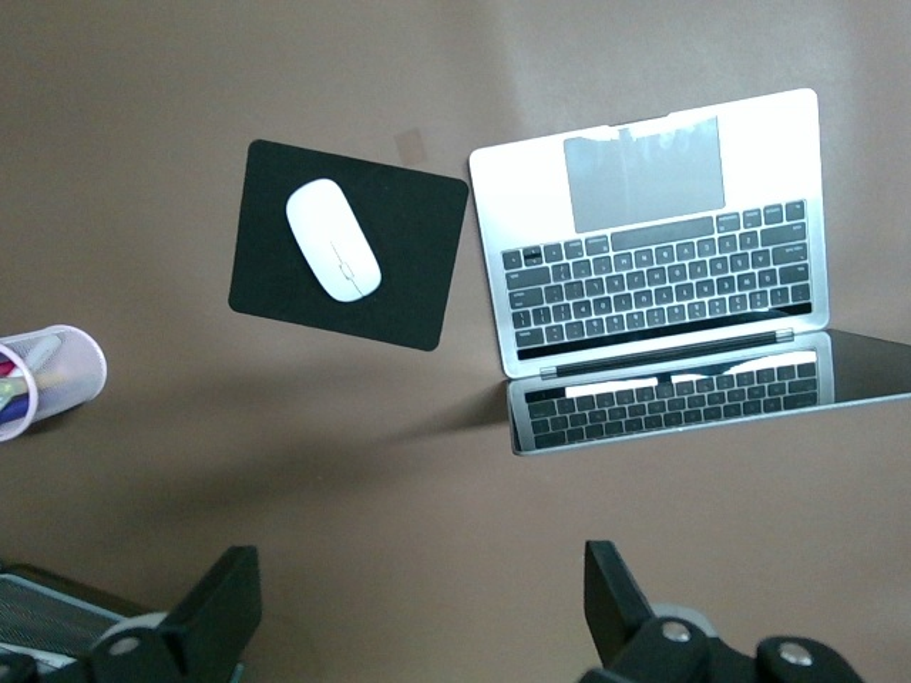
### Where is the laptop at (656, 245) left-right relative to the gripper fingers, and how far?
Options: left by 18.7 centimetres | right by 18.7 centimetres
right by 18.7 centimetres

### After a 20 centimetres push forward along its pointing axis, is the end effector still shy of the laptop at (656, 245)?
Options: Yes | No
Yes

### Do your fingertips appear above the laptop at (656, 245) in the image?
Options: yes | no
no

